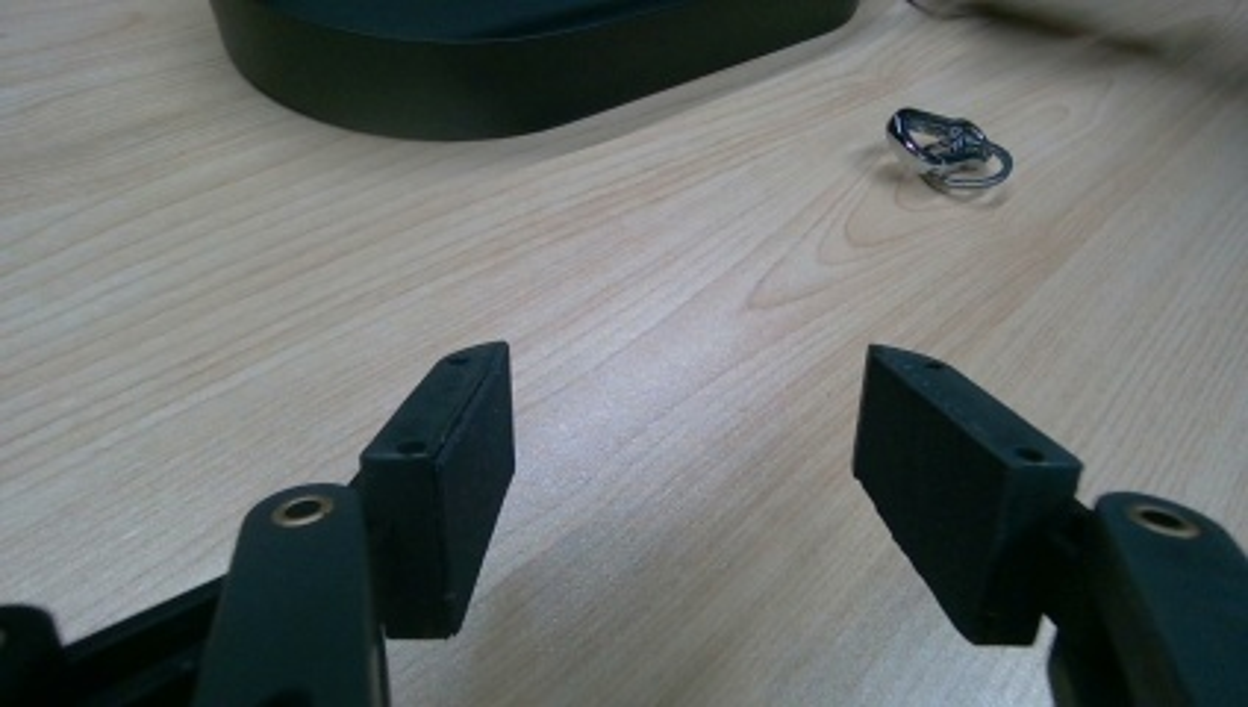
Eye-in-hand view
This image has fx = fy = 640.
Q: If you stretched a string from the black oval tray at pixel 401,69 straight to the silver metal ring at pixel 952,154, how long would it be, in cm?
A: 17.6 cm
